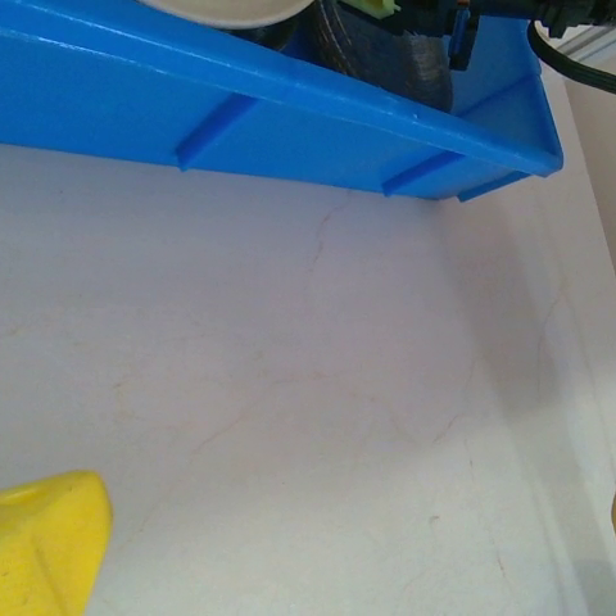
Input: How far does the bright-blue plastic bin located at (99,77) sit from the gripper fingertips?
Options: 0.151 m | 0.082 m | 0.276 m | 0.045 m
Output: 0.151 m
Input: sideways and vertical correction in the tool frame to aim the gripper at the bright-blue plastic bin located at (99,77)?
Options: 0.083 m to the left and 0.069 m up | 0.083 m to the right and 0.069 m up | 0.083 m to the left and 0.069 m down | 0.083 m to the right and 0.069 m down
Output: 0.083 m to the left and 0.069 m up
